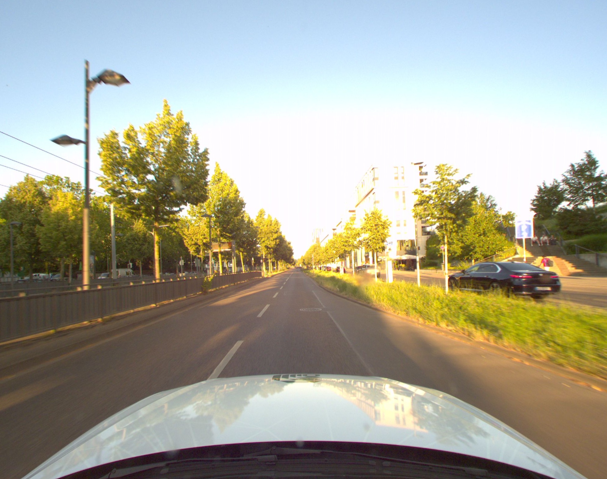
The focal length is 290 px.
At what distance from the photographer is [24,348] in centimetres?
479

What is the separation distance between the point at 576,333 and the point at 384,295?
23.2 ft

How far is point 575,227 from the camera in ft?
90.3

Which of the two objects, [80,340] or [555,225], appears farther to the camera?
[555,225]

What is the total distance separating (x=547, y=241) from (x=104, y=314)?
36770mm

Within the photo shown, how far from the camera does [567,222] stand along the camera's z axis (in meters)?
28.7

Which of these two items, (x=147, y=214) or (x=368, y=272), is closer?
(x=147, y=214)

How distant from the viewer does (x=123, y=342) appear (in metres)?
5.80

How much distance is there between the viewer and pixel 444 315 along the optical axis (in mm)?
7456

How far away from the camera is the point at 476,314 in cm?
736

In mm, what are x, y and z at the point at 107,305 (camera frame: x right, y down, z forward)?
(-5194, 1720, 7417)

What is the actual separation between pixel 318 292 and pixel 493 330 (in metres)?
12.1

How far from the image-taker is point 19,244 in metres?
27.2

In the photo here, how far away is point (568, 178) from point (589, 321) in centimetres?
3580

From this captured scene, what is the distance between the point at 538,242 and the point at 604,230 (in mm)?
4593

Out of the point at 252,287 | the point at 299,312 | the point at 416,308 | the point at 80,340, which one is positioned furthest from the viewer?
the point at 252,287

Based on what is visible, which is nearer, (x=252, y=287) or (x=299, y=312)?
(x=299, y=312)

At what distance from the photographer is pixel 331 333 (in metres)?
6.43

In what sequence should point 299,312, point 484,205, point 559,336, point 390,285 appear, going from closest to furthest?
point 559,336 < point 299,312 < point 390,285 < point 484,205

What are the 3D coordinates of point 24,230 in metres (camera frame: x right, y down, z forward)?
(-28.40, -0.84, 28.74)

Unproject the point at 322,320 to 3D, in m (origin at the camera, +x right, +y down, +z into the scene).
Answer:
(0.50, 2.23, 7.97)

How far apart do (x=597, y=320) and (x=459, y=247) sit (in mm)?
27917

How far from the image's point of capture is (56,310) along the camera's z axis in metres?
5.78
